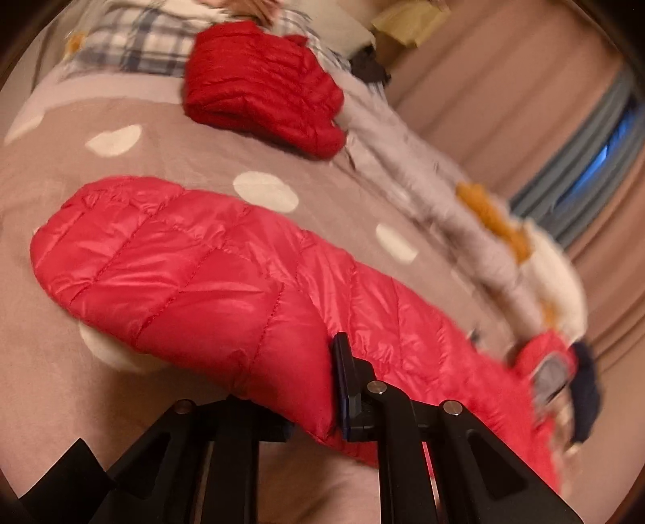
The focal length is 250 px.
For this image, determine the depth of pixel [517, 213]. Use cm. Tell me briefly.
Answer:
Along the camera's viewing axis, pixel [517, 213] is 90.6 cm out.
Please tell me the depth of pixel [434, 347] as seen from the camera. Use cm. Tell me briefly.
Answer:
From the viewpoint of this photo, pixel [434, 347] is 15.9 cm away.
What's the as-the-crow-flies distance from pixel [434, 347] to pixel [152, 254] (cm)? Tell me briefly.
Answer:
The real-world distance between pixel [434, 347] and pixel [152, 254] is approximately 18.2 cm.
Find the distance between pixel [336, 384] and pixel [517, 213]. Use cm. Tell me briefly.
Answer:
The segment joining pixel [336, 384] and pixel [517, 213] has a length of 129.5 cm.
Distance, pixel [459, 226] to pixel [424, 264] (cm)? Tell me briefly.
Answer:
Pixel [424, 264] lies at a distance from pixel [459, 226] of about 21.5 cm.
